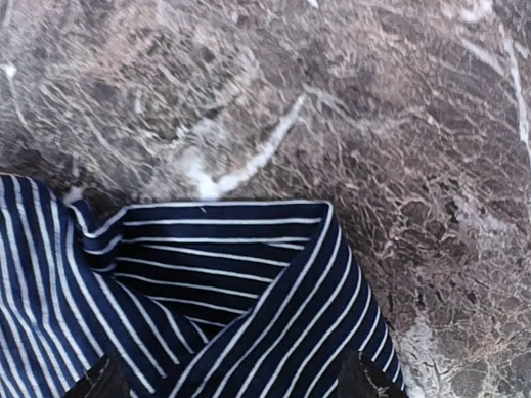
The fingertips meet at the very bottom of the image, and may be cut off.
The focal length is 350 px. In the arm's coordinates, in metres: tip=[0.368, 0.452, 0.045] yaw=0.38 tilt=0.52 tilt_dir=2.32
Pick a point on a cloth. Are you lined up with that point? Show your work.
Cloth: at (230, 306)
Spot straight below the gripper: (236, 380)
Offset right in the image ≈ -0.005 m
Offset up in the image ≈ 0.020 m
Image right, in the arm's axes = (cos(yaw), sin(yaw)) = (cos(0.38), sin(0.38)) = (0.929, 0.371)
Image up, in the arm's axes = (-sin(yaw), cos(yaw)) = (-0.371, 0.929)
Move = offset right · image right + offset up · image up = -0.005 · (0.929, 0.371) + 0.020 · (-0.371, 0.929) = (-0.012, 0.017) m
Goal = tip + move = (0.368, 0.452) + (-0.012, 0.017) = (0.356, 0.469) m
Length of the move = √((-0.012)² + 0.017²) = 0.021 m
Lined up (within 0.02 m)? 0.021 ≥ 0.02, so no
